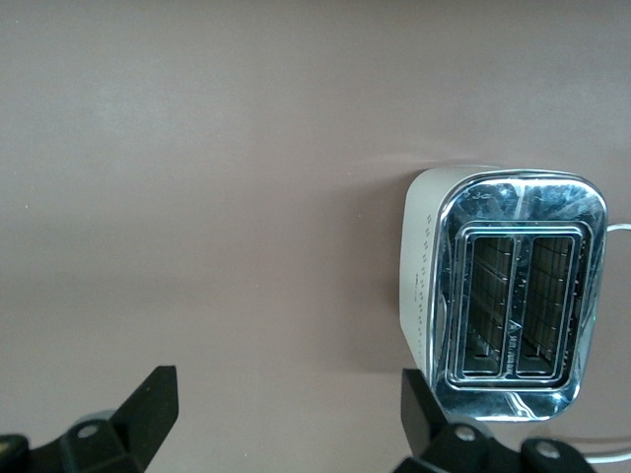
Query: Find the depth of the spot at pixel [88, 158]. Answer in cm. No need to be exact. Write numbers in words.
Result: Fifty-one centimetres
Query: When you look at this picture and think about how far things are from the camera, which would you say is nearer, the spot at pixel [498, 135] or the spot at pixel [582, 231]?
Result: The spot at pixel [582, 231]
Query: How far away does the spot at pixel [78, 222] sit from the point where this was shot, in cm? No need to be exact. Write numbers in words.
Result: Fifty-three centimetres
